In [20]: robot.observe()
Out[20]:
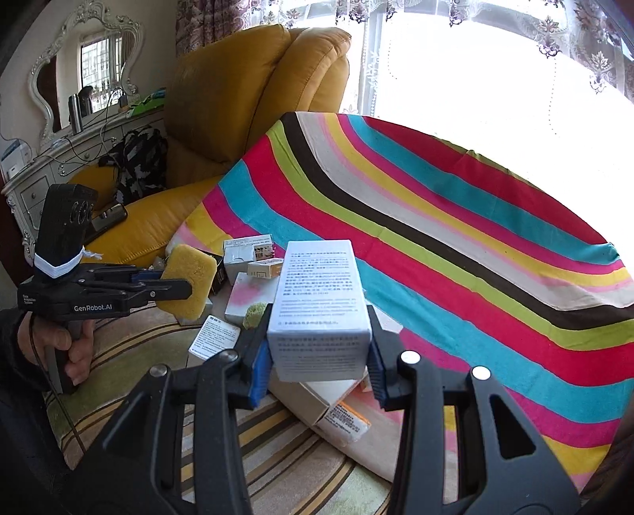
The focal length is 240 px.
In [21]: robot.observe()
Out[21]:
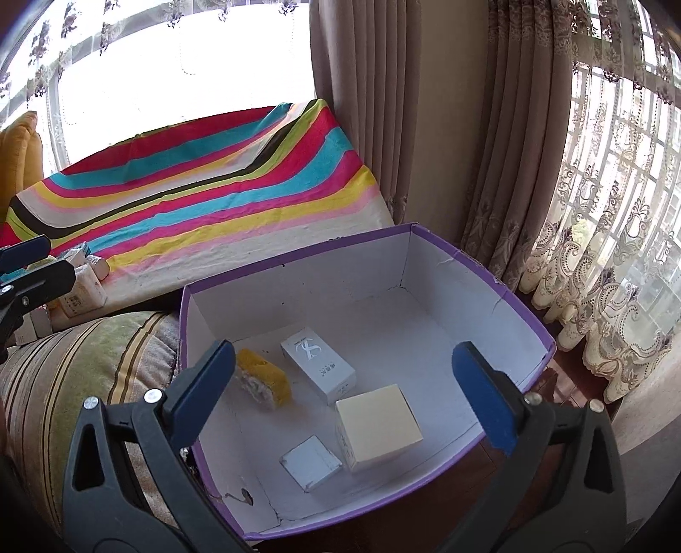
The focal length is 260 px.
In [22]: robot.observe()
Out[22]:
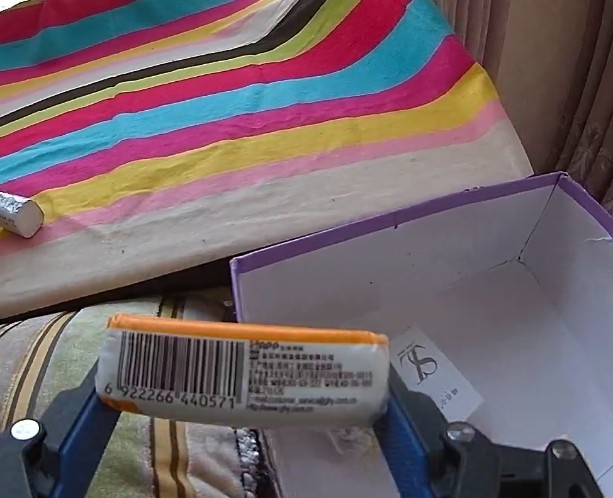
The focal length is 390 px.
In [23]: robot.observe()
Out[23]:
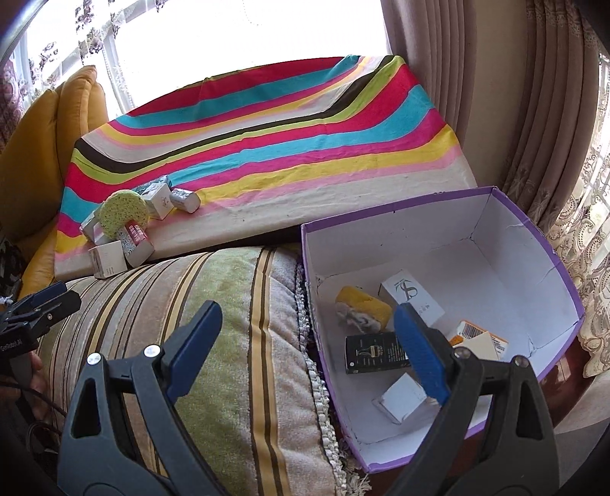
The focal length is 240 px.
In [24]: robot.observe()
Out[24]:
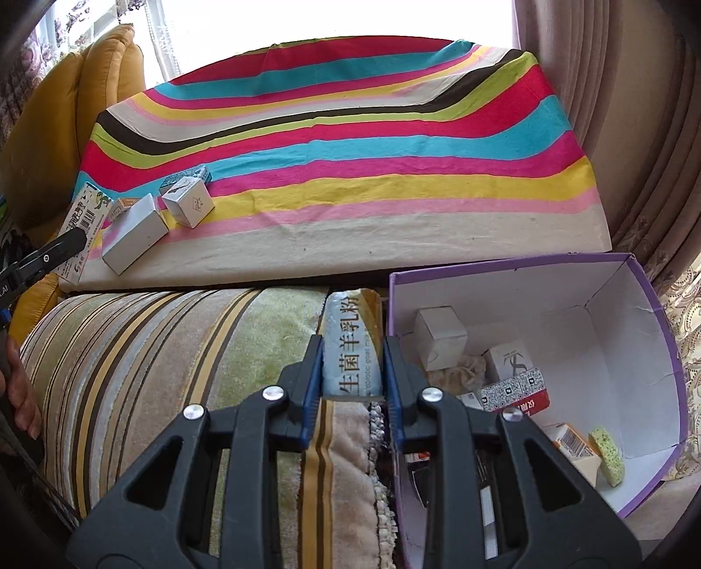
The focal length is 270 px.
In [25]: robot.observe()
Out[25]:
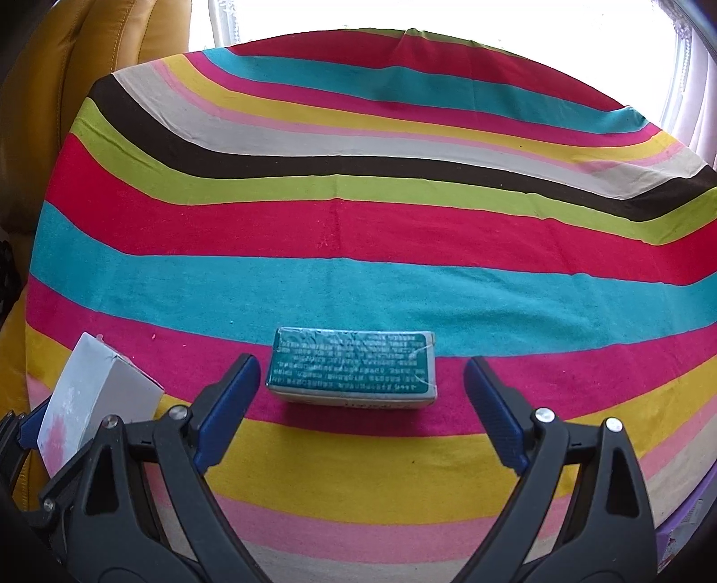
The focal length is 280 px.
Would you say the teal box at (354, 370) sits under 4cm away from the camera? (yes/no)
No
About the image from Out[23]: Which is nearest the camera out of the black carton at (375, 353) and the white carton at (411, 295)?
Pretty sure it's the black carton.
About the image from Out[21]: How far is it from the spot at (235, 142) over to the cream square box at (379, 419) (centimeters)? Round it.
It's about 76cm.
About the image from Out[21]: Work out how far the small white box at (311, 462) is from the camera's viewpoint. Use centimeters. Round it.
Around 19cm.
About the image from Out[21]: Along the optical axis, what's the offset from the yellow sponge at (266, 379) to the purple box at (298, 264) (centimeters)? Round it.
Around 7cm deeper.
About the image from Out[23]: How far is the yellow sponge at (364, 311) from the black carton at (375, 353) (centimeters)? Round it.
Approximately 5cm.
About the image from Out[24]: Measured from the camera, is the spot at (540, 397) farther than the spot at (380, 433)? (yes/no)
Yes
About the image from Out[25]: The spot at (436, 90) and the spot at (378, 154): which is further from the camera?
The spot at (436, 90), it's more distant.
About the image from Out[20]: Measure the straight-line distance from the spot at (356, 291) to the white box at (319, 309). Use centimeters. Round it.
Somewhere around 2cm.
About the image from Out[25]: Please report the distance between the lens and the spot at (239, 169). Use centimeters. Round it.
About 26cm from the camera.
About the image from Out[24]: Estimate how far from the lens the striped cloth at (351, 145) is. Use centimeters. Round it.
The depth is 34cm.
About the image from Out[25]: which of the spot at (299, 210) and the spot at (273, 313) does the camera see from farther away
The spot at (299, 210) is the more distant one.
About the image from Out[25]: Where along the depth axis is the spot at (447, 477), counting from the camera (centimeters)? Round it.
About 10cm from the camera.
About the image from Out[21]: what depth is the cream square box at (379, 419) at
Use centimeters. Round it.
About 17cm from the camera.
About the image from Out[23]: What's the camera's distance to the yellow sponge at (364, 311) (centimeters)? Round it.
The depth is 25cm.
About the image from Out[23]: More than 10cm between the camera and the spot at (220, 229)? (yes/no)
Yes
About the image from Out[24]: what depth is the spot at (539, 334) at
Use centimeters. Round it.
Close to 27cm.
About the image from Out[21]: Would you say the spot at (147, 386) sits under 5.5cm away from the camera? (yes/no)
No
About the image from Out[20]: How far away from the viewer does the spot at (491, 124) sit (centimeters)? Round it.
Roughly 46cm from the viewpoint.
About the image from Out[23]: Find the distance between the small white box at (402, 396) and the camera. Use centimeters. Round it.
Depth: 19cm.
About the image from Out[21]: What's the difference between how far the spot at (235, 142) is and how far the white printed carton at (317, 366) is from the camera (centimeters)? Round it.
Around 39cm deeper.
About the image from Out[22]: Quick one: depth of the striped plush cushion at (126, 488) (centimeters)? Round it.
Depth: 11cm.
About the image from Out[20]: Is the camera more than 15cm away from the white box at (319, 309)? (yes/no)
No
